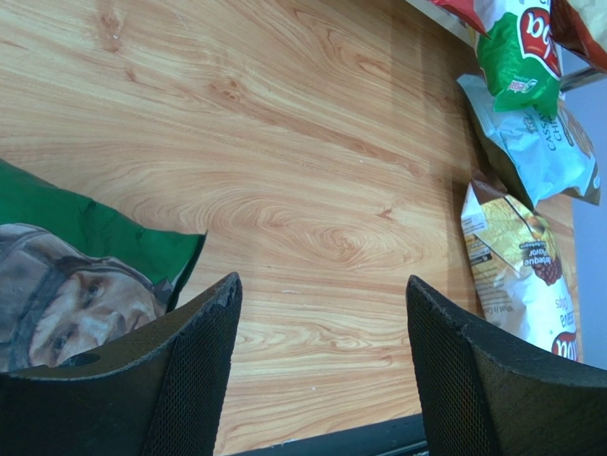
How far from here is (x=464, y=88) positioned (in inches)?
20.23

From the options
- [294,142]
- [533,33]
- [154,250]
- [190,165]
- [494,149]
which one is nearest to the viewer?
[154,250]

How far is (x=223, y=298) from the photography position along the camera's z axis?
0.407 feet

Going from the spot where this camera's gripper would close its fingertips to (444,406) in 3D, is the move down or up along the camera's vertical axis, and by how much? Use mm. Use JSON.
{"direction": "down", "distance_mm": 24}

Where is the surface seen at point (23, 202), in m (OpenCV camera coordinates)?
(-0.131, -0.012, 0.198)

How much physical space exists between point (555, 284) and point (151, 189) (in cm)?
40.9

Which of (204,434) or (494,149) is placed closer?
(204,434)

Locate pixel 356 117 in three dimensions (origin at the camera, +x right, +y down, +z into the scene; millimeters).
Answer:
(54, -112, 415)

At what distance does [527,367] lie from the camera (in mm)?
69

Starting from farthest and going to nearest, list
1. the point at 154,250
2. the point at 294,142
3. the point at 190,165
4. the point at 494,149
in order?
the point at 494,149
the point at 294,142
the point at 190,165
the point at 154,250

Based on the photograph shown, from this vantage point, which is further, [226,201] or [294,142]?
[294,142]

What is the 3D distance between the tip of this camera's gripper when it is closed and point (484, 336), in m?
0.07

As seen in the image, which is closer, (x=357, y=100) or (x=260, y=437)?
(x=260, y=437)

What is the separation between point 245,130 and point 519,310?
1.067ft

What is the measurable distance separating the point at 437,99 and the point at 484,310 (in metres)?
0.27

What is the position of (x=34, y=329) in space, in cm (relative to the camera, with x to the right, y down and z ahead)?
(-11.4, 4.3, 17.8)

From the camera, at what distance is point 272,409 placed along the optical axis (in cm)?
31.9

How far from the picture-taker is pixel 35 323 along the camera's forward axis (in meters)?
0.18

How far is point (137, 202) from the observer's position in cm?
27.8

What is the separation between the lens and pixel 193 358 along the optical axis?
0.10m

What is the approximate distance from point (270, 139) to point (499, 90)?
240 mm

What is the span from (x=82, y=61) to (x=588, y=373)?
307 millimetres

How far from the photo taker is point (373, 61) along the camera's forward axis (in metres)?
0.44

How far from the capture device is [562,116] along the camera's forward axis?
0.51 metres

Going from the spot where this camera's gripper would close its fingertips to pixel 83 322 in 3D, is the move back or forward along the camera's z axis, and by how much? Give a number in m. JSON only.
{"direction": "forward", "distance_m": 0.045}

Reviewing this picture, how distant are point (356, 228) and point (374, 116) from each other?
0.12 meters

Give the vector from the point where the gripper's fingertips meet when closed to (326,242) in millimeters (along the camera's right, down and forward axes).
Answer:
(14, -7, 223)
